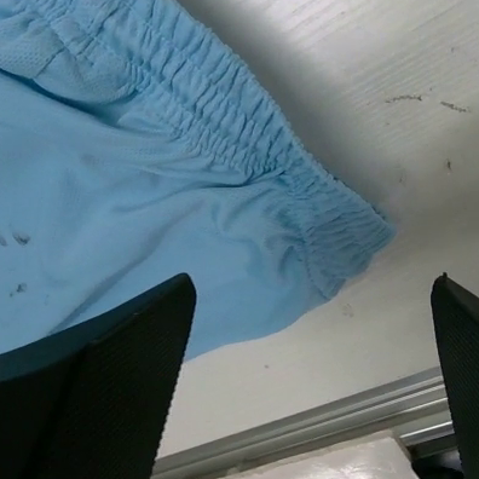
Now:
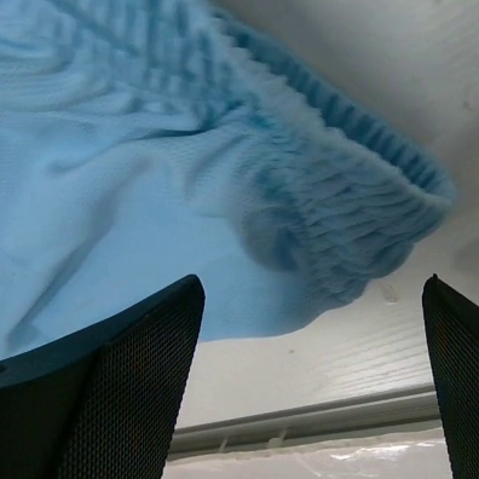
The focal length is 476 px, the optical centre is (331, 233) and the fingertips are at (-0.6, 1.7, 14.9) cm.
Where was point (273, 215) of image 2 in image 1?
[285, 239]
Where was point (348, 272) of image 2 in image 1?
[331, 274]
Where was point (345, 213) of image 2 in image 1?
[336, 232]
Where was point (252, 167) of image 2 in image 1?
[273, 209]
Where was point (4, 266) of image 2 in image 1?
[37, 291]
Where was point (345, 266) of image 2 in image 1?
[329, 270]
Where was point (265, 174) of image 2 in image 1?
[282, 213]
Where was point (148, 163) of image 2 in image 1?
[198, 206]
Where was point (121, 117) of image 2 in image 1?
[193, 173]
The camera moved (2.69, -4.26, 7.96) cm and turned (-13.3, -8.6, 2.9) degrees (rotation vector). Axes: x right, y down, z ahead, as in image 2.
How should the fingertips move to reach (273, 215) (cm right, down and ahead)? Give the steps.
Match in image 1: (285, 239)
Lens distortion: small
Without the rotation = (285, 239) rotated by (13.3, 8.6, -2.9) degrees = (354, 127)
Shift in y = 127 − 215 = -88 px
Pixels from centre = 127 − 233 = -106 px
Depth = (focal length × move down − pixels from centre × move ahead) / shift = (476 × (-4.26) − (-106) × 7.96) / (-88) = (-2027.76 − (-843.76)) / (-88) = -1184 / (-88) = 13.5 cm
Right of the camera = (x − centre x) × depth / focal length = (273 − 331) × 13.5 / 476 = -1.6 cm
Down from the camera = (y − centre y) × depth / focal length = (215 − 233) × 13.5 / 476 = -0.5 cm
Offset = (right, down, depth) − fingertips = (-1.6, -0.5, 13.5) − (-0.6, 1.7, 14.9) = (-1.0, -2.2, -1.4) cm
Between the fingers? no
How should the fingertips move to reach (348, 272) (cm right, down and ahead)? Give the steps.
Match in image 1: (331, 274)
Lens distortion: small
Without the rotation = (331, 274) rotated by (13.3, 8.6, -2.9) degrees = (403, 161)
Shift in y = 161 − 272 = -111 px
Pixels from centre = 161 − 233 = -72 px
Depth = (focal length × move down − pixels from centre × move ahead) / shift = (476 × (-4.26) − (-72) × 7.96) / (-111) = (-2027.76 − (-573.12)) / (-111) = -1454.64 / (-111) = 13.1 cm
Right of the camera = (x − centre x) × depth / focal length = (348 − 331) × 13.1 / 476 = 0.5 cm
Down from the camera = (y − centre y) × depth / focal length = (272 − 233) × 13.1 / 476 = 1.1 cm
Offset = (right, down, depth) − fingertips = (0.5, 1.1, 13.1) − (-0.6, 1.7, 14.9) = (1.1, -0.6, -1.8) cm
Between the fingers? maybe
